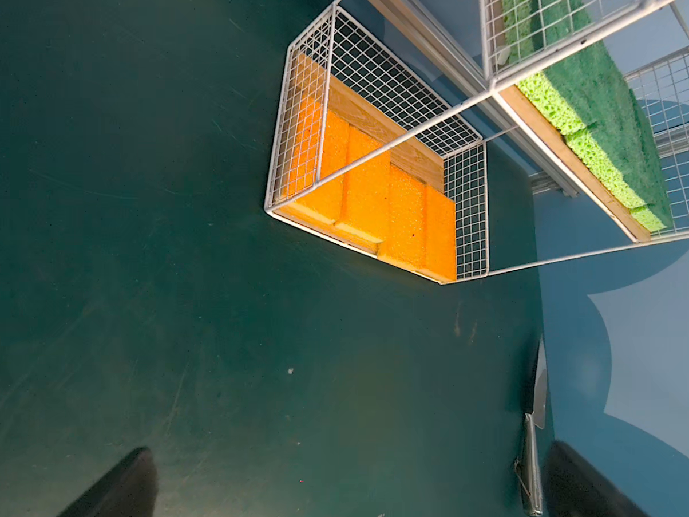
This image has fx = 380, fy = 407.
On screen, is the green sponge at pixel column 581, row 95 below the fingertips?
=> No.
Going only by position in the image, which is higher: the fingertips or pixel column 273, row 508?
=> The fingertips are higher in the image.
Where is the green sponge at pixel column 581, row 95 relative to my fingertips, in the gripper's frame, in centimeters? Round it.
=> It's 14 centimeters right, 5 centimeters up and 18 centimeters forward in the gripper's frame.
